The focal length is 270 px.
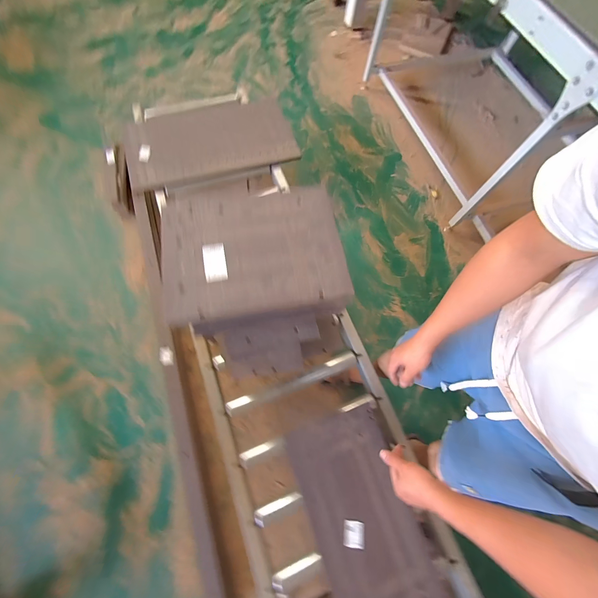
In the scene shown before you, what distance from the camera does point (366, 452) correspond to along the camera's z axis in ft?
2.741

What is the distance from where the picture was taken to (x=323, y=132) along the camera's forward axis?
1785mm

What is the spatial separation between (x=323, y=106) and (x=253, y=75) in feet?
1.921

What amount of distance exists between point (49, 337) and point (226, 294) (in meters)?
1.302

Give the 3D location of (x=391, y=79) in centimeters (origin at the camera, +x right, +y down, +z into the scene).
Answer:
(66.5, -157.6, 190.2)

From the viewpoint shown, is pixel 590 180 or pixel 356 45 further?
pixel 356 45

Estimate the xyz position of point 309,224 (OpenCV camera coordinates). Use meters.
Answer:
(0.022, -0.151, 0.540)

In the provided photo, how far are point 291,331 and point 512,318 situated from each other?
1.601 feet

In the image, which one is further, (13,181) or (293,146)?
(13,181)

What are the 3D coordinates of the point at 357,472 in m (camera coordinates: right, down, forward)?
(0.179, 0.532, 0.814)

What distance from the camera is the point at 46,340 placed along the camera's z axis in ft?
4.102

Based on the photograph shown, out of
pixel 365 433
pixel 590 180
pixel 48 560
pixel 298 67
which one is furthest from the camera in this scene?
pixel 298 67

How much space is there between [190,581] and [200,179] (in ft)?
5.211

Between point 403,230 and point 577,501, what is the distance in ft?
4.449

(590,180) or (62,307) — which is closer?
(590,180)

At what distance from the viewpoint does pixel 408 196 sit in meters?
1.640

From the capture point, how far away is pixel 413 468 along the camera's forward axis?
20.36 inches

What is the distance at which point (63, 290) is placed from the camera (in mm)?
1334

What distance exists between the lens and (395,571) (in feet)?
2.305

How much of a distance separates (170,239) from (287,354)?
40.6 centimetres

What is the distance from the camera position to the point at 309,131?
1.761 metres

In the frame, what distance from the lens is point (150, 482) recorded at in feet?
3.419

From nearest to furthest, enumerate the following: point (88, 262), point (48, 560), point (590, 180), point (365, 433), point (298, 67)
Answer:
point (590, 180) → point (365, 433) → point (48, 560) → point (88, 262) → point (298, 67)
